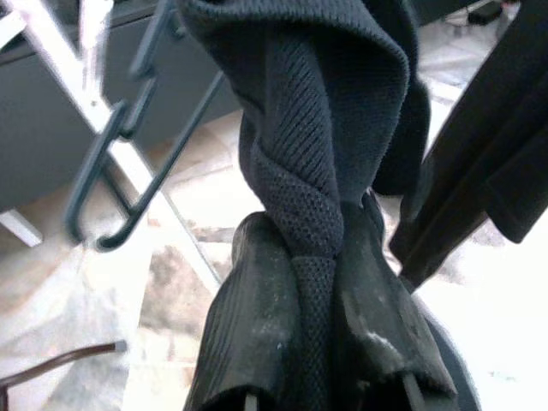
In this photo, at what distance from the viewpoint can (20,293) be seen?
39.94 inches

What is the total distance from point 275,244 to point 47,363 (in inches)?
36.50

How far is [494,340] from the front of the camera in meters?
0.742

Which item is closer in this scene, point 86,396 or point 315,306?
point 315,306

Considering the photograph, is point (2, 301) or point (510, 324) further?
point (2, 301)

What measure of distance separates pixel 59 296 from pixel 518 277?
47.41 inches

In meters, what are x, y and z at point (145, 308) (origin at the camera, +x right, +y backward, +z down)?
(-0.349, -0.914, 0.270)

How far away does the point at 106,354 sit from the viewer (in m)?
0.855

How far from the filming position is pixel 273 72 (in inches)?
2.55

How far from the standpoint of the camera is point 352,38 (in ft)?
0.219

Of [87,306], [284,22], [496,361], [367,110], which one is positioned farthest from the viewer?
[87,306]

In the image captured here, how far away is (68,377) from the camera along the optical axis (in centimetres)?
83.7

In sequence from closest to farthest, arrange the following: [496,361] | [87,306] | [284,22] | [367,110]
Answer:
[284,22] < [367,110] < [496,361] < [87,306]

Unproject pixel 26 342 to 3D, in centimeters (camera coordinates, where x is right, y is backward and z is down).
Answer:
(-66.6, -91.6, 36.2)

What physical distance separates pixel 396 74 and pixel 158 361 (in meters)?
0.900

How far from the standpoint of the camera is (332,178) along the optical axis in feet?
0.217

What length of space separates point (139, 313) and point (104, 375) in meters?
0.156

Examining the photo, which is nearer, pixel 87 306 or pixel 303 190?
pixel 303 190

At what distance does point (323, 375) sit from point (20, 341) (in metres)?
1.151

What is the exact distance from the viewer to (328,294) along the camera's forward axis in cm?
6.2

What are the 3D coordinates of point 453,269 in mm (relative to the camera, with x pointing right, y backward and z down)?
(434, -852, 155)

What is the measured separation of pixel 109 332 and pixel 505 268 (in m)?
1.001

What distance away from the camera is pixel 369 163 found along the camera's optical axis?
91 millimetres
